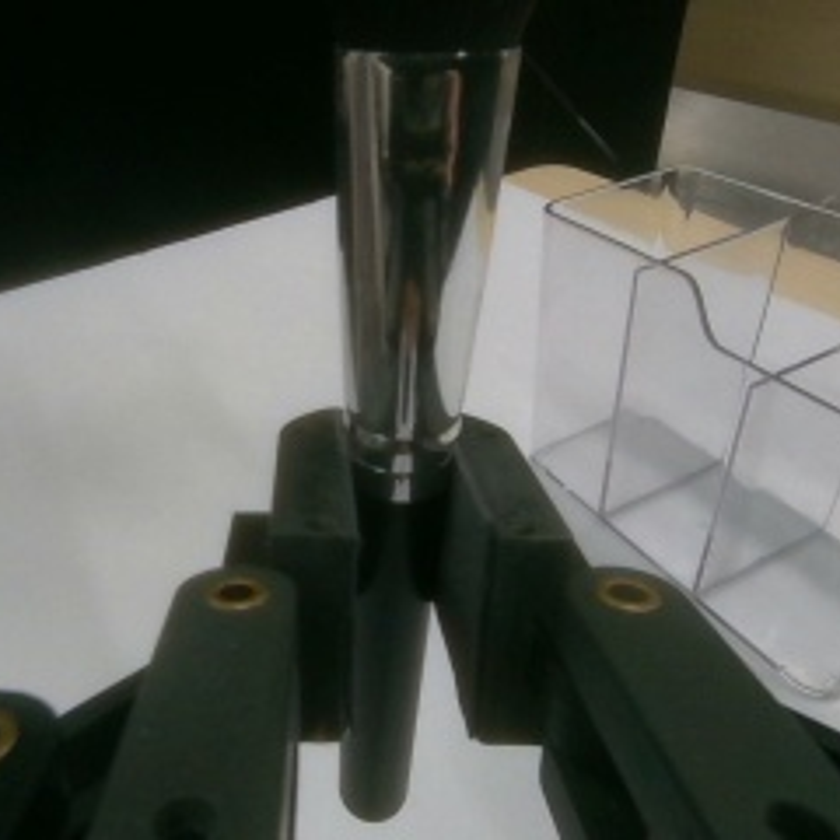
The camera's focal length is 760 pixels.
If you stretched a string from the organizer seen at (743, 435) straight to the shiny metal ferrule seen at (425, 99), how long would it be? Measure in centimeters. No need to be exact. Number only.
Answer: 17
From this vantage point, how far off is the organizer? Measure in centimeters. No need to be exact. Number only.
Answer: 19
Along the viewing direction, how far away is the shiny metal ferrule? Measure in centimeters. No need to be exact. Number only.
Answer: 6
